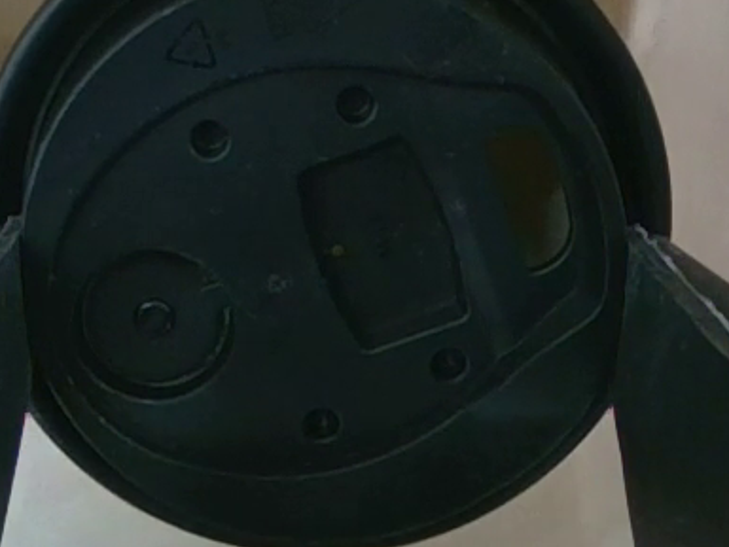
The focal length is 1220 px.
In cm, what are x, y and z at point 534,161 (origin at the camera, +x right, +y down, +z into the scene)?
(1.9, -1.3, 14.1)

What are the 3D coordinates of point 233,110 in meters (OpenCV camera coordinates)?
(-0.015, -0.019, 0.137)

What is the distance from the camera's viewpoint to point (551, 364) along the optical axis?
0.483 feet

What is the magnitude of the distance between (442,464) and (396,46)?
0.166 feet

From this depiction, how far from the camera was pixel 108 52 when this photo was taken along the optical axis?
13.4 cm

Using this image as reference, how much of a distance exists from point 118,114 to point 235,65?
1.4cm

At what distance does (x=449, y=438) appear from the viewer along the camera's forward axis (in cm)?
14.9

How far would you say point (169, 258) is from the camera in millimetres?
142

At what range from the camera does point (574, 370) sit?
147 mm

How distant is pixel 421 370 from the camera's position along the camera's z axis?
0.15 m

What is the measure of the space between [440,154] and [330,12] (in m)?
0.02

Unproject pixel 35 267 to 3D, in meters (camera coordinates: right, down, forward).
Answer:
(-0.038, -0.001, 0.141)

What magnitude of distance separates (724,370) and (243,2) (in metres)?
0.06

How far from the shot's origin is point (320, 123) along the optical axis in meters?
0.14

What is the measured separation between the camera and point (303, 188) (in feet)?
0.46

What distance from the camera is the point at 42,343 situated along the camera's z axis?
0.474 feet
